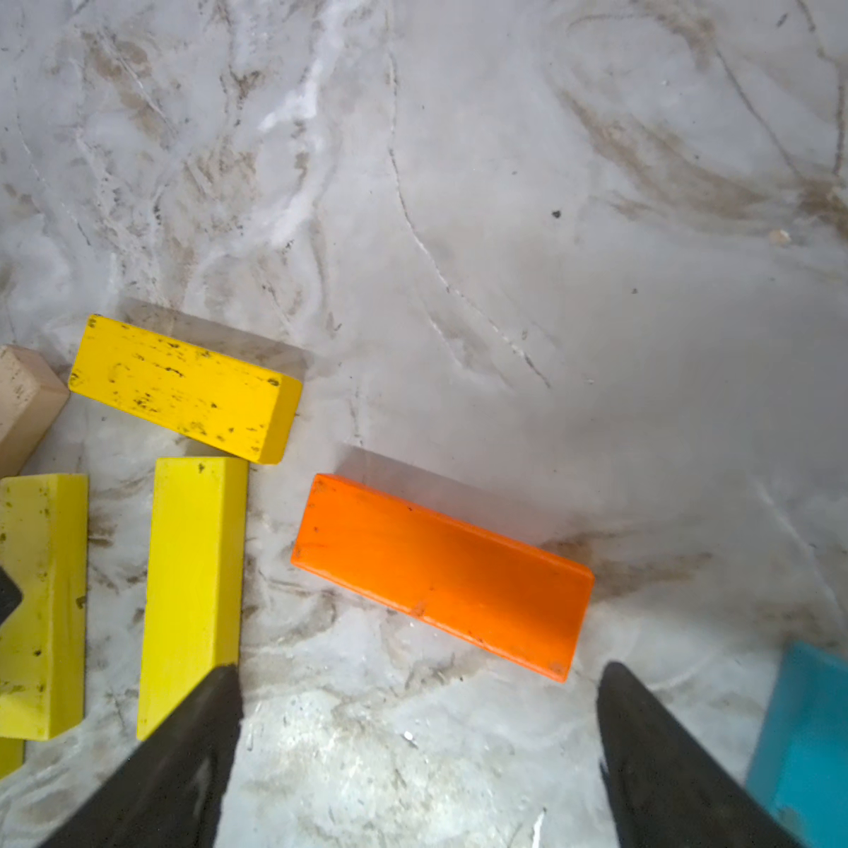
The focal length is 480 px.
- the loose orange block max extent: 8.8cm.
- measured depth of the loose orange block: 14.1cm.
